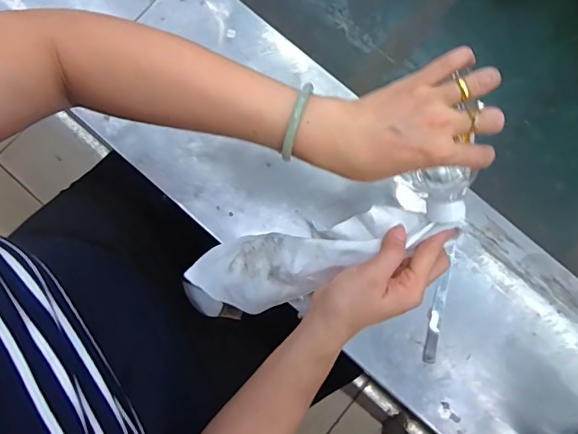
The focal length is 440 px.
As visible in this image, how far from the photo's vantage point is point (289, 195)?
1.633 feet

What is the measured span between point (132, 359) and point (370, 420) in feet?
2.641

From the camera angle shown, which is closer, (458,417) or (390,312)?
(390,312)

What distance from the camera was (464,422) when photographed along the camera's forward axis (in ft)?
1.528

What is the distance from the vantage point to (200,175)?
50.0cm

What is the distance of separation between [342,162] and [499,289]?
0.894 feet

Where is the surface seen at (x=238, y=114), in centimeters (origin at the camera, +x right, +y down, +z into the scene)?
(-3.6, -7.4, 32.1)

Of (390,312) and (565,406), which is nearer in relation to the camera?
(390,312)

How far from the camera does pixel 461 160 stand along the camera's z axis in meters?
0.330

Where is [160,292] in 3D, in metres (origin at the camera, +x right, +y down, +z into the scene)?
(-0.184, 0.108, 0.636)

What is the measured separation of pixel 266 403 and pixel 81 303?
1.169 ft

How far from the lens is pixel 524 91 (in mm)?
567

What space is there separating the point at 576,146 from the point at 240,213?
0.426 meters

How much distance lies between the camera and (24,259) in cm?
30.4

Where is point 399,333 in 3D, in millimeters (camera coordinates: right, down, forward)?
(119, 125, 479)

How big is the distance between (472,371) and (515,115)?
0.318 meters

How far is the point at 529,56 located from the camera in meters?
0.580

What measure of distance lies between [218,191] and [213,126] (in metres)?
0.172

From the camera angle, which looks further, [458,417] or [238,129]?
[458,417]

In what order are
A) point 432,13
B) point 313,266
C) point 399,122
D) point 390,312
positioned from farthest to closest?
point 432,13, point 313,266, point 390,312, point 399,122

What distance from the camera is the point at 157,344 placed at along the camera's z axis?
61.6 cm

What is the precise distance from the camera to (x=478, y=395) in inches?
18.55

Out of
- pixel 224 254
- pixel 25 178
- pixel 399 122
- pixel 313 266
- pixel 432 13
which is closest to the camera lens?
pixel 399 122
